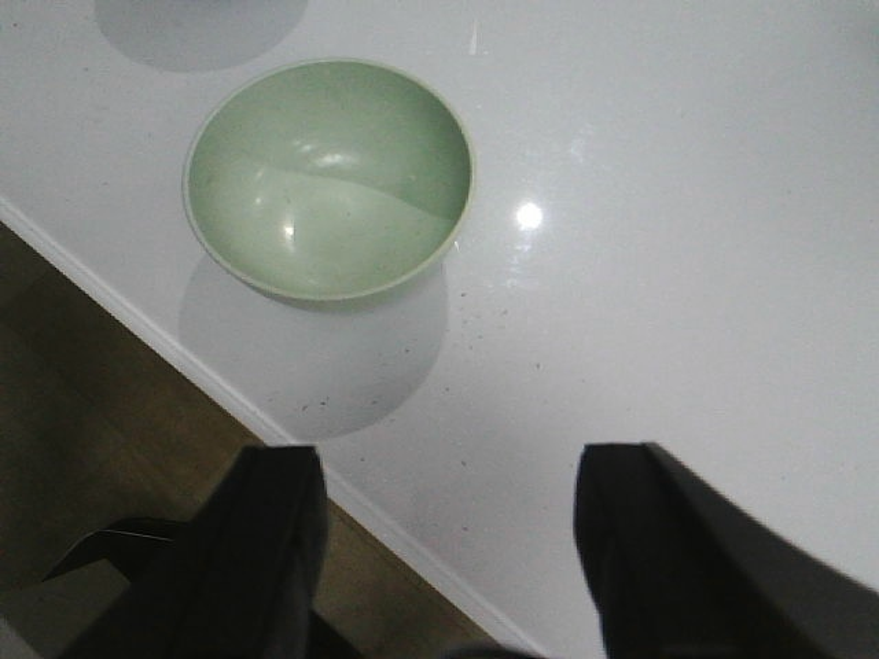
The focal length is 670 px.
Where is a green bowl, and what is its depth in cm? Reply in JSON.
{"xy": [327, 177], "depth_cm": 36.5}
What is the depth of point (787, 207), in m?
0.387
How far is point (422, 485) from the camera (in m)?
0.317
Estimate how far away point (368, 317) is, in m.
0.351
